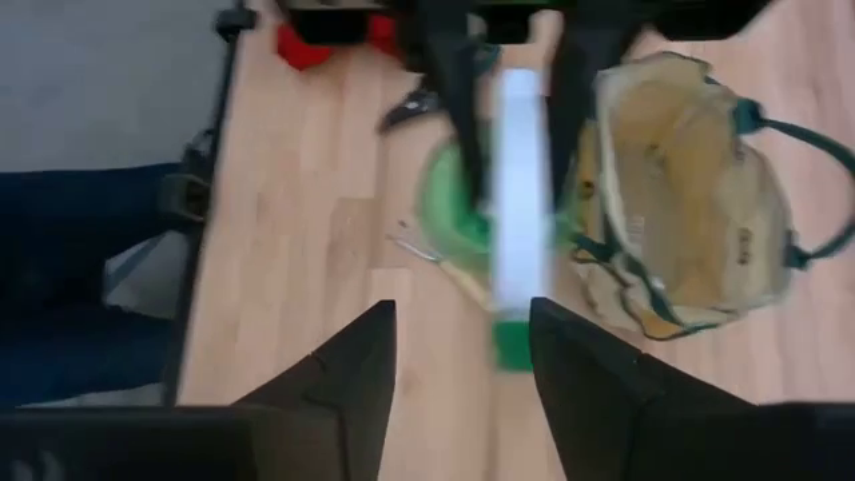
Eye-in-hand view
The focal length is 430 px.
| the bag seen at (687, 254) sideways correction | Right by 231 mm. |
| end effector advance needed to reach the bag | 270 mm. |
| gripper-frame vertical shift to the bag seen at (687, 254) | Down by 93 mm. |
